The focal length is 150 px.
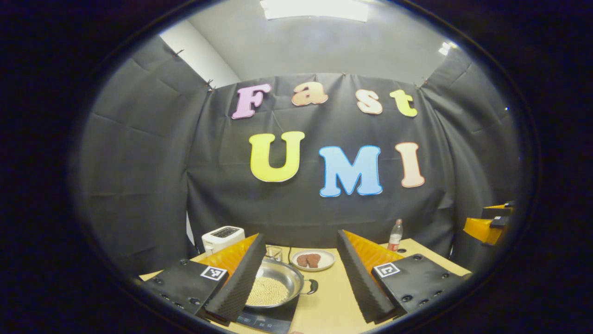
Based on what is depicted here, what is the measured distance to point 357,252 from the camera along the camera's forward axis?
9.4 centimetres

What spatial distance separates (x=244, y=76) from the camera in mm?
2107

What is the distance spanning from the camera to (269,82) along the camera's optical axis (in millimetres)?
1047

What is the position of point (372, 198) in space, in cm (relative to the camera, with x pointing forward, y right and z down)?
(77.3, 44.3, 19.4)

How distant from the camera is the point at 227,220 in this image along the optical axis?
2.851 feet

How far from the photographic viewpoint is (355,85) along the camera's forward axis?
922 millimetres

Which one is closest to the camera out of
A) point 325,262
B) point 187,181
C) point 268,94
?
point 325,262

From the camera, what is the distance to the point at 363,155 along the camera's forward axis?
826mm

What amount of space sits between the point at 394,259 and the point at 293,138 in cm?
89.1

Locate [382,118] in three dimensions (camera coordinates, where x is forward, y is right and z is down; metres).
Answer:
(0.842, 0.590, -0.390)

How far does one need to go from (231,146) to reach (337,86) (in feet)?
3.09

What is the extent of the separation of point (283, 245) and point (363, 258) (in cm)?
86.5

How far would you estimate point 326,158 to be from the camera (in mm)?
860

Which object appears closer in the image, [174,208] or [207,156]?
[174,208]

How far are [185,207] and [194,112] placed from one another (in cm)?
88.7

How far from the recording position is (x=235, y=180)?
2.967 feet

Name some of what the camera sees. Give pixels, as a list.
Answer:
- glass (274, 253)
- steel pot (273, 285)
- black induction cooktop (271, 318)

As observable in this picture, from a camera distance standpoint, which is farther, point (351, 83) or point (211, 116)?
point (211, 116)
